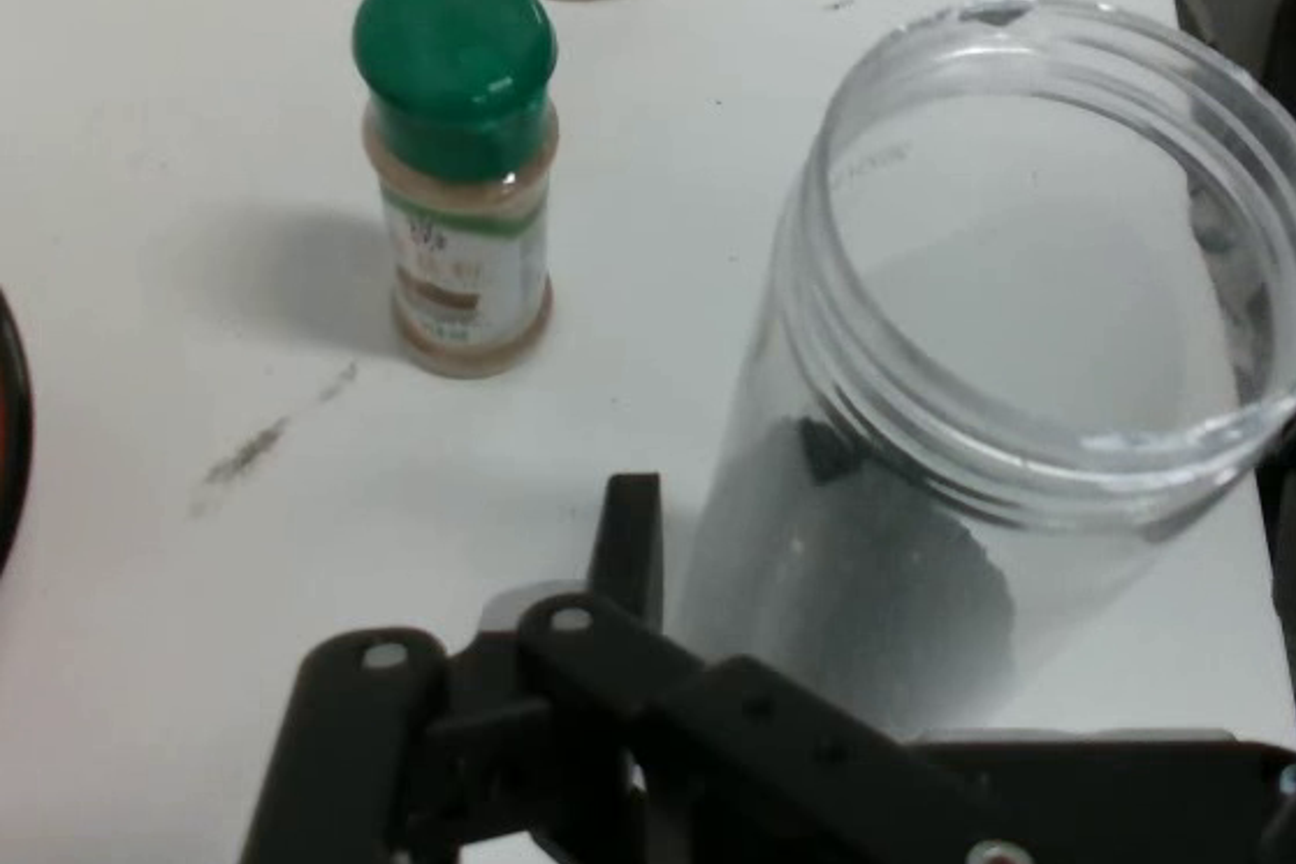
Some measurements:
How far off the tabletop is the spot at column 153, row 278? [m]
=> Its height is 0.000 m.
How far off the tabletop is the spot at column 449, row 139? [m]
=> Its height is 0.090 m.
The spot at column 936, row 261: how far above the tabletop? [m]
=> Its height is 0.175 m.
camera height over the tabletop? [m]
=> The camera is at 0.297 m.
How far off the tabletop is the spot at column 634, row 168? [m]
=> It's 0.000 m up.
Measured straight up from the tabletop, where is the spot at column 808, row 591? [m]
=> Its height is 0.116 m.
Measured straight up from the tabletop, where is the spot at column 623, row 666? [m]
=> Its height is 0.170 m.
